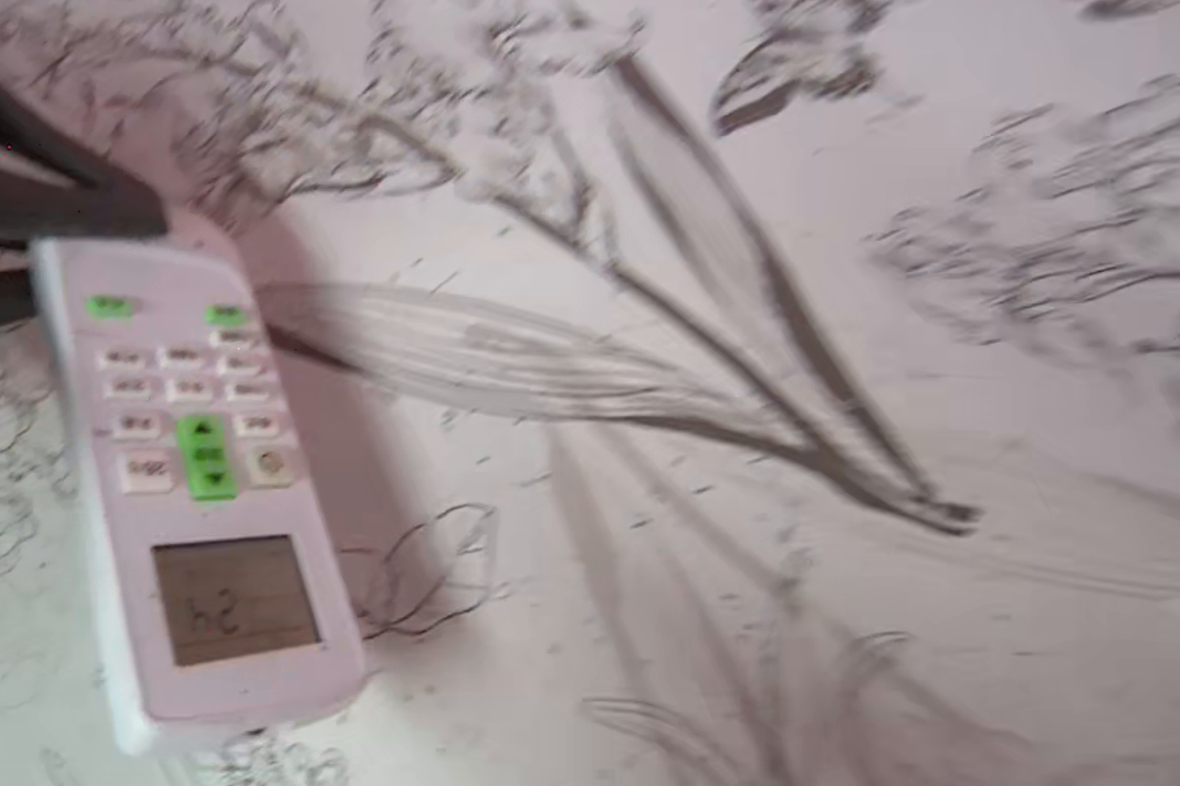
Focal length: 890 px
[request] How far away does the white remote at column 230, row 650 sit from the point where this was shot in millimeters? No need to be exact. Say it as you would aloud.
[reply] One hundred eighty-eight millimetres.
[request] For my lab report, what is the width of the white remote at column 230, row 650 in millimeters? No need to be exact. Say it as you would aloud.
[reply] Fifty-three millimetres.
